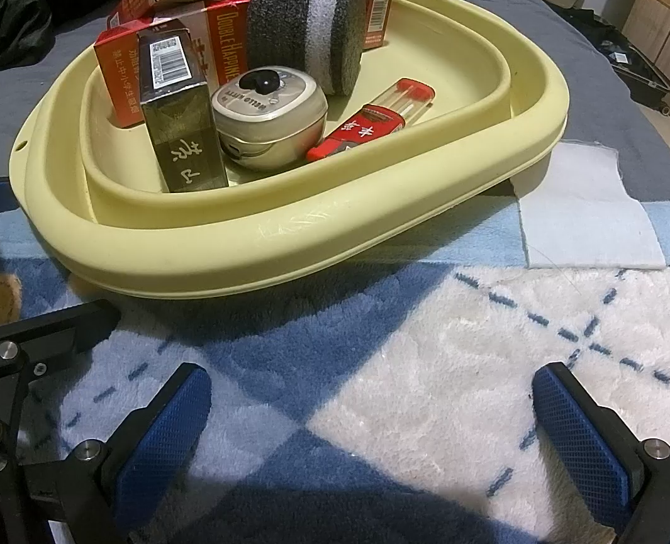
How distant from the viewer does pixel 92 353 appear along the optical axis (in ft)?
0.391

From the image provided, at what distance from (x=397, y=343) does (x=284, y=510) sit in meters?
0.062

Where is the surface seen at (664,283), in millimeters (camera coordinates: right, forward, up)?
(136, 119, -7)

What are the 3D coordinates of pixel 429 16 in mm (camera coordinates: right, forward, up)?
(53, 189, 152)

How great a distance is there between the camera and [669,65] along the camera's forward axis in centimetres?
106.4

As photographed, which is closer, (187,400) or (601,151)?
(187,400)

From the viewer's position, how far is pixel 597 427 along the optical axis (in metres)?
0.070

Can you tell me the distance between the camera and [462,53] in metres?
0.189

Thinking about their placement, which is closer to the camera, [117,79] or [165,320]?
[165,320]

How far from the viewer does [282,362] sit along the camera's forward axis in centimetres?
11.8

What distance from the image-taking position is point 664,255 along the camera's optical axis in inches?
4.95

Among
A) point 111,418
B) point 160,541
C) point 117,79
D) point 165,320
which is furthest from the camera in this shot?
point 117,79

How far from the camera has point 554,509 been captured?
0.277 feet

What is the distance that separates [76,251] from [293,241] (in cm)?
6.6

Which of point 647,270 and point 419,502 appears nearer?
point 419,502

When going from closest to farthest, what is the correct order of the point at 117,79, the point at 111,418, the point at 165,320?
1. the point at 111,418
2. the point at 165,320
3. the point at 117,79

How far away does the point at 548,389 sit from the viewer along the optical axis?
0.097m

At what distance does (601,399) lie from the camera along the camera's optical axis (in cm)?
10.0

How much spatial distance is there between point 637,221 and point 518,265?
74mm

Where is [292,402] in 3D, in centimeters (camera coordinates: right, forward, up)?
(-1.3, 11.1, -3.9)

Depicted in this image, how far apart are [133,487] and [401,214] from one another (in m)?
0.098

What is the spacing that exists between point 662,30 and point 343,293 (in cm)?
207.2
